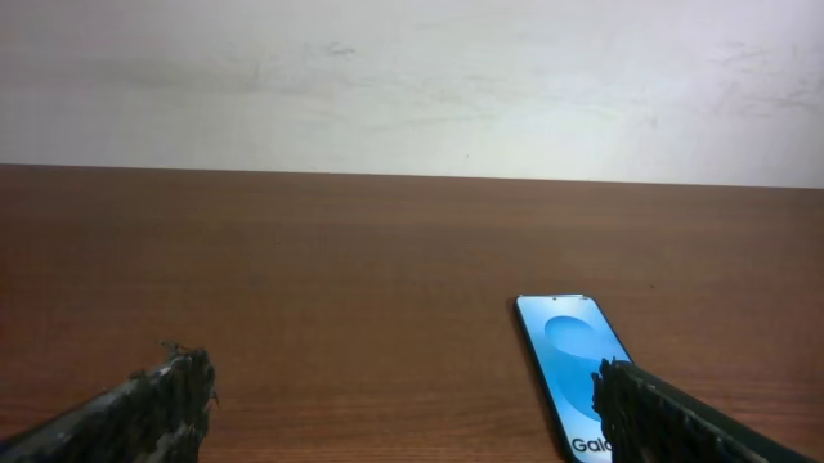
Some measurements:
How far does the phone at <573, 340> sit to either side of the jaws?
(1) right by 13 cm (2) left by 13 cm
(1)
How much reach is still needed along the approach axis to get level with the phone at <573, 340>?
(1) 10 cm (2) 20 cm
(2)
